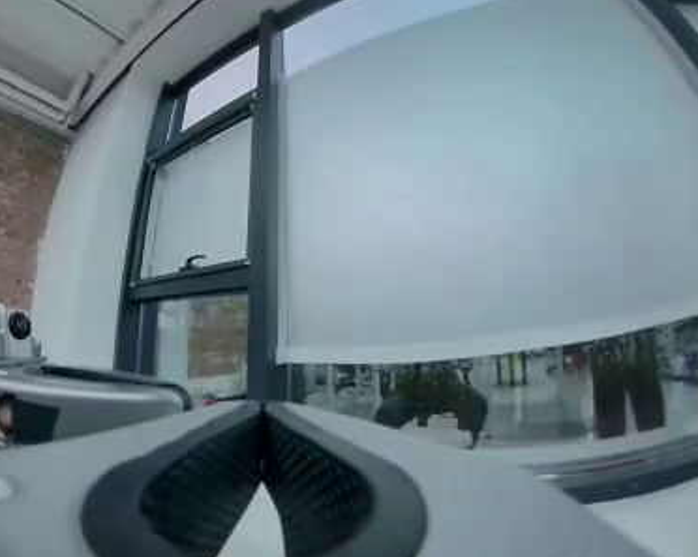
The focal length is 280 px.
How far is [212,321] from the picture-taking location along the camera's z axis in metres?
1.059

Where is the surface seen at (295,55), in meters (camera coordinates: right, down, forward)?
(-0.203, -1.101, 1.155)

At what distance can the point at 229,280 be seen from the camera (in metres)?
0.944

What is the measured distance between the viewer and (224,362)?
1.007 m

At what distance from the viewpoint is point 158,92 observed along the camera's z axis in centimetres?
141.6

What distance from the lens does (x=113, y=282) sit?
43.21 inches

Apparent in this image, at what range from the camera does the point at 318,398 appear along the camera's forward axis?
883 millimetres

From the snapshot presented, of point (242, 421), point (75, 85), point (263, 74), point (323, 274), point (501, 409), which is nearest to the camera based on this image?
point (242, 421)

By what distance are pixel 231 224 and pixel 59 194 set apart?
66.65 inches

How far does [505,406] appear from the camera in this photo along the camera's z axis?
0.727 metres

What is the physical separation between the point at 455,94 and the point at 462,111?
0.254ft

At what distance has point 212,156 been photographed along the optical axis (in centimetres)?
117.6

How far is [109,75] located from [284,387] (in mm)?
2369

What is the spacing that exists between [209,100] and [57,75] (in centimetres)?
161.8

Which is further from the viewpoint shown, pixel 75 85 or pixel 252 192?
pixel 75 85

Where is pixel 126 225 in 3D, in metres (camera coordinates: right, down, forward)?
(-1.170, -0.280, 1.188)

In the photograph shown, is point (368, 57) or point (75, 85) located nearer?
point (368, 57)

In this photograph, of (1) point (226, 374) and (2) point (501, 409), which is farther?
(1) point (226, 374)

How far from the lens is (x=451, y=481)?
0.065m

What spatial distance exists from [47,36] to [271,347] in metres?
2.685

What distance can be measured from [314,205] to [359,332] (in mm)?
461

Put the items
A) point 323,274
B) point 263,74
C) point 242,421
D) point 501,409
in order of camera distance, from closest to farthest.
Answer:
point 242,421
point 501,409
point 323,274
point 263,74

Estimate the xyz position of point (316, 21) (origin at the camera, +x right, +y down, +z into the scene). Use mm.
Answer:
(-86, -1329, 1159)
